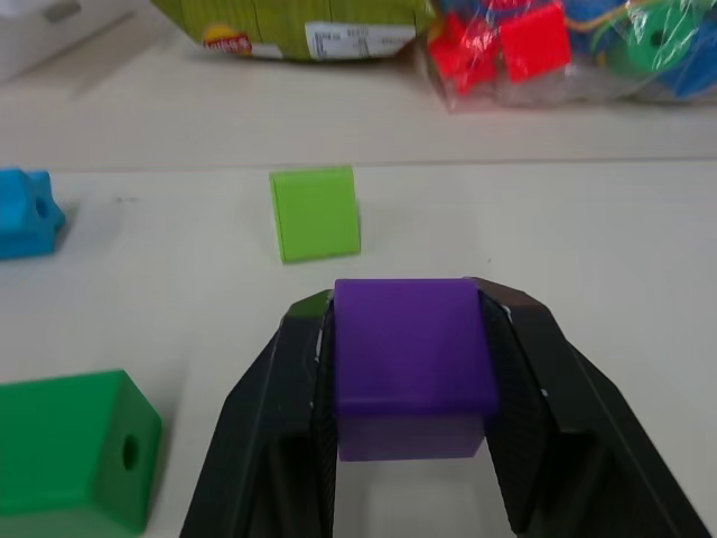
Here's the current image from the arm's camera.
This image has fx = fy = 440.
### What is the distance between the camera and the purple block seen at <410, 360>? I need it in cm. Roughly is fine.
8 cm

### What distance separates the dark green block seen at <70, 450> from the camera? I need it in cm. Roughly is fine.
8 cm

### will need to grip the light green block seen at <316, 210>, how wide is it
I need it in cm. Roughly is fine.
3 cm

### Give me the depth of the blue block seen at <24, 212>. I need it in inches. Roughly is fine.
6 in

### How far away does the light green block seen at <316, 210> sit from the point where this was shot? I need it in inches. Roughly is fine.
6 in

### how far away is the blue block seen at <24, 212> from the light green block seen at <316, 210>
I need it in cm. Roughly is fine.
10 cm

